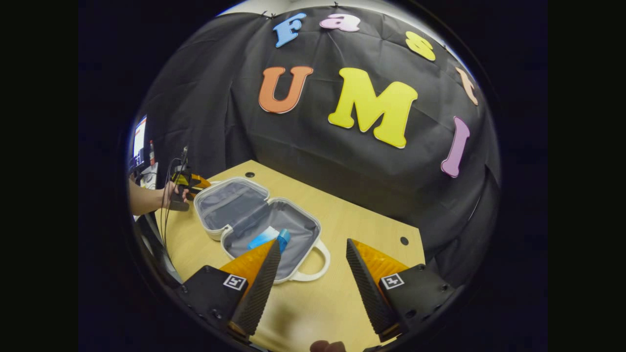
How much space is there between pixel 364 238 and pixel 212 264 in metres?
0.540

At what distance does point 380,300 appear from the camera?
0.063m

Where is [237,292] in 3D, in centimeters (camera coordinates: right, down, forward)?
(-4.0, 6.3, 6.3)

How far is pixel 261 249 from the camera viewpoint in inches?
5.15

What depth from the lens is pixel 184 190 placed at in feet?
1.285

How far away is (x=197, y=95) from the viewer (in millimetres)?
556

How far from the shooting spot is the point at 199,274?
6.9cm

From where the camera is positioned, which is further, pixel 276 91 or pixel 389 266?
pixel 276 91

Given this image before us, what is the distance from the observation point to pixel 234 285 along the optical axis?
0.068 m

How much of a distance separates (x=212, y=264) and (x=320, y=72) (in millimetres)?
952

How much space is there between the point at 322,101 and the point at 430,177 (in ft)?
2.126

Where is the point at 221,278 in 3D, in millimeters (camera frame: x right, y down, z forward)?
(-54, 60, 71)

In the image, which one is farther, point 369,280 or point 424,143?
point 424,143

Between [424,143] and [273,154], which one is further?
[273,154]

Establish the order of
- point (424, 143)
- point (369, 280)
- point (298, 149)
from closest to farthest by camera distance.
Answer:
point (369, 280), point (424, 143), point (298, 149)

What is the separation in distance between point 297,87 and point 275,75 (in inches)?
5.53

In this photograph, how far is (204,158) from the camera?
78.3 centimetres

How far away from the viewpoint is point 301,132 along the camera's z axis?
73.6 cm

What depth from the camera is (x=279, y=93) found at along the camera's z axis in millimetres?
623

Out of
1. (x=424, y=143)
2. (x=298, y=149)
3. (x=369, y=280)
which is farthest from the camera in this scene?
(x=298, y=149)

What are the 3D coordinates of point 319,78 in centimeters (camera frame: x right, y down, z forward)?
(4.1, -60.0, 58.0)

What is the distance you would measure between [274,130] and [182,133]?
0.588 m

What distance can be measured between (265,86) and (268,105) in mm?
124
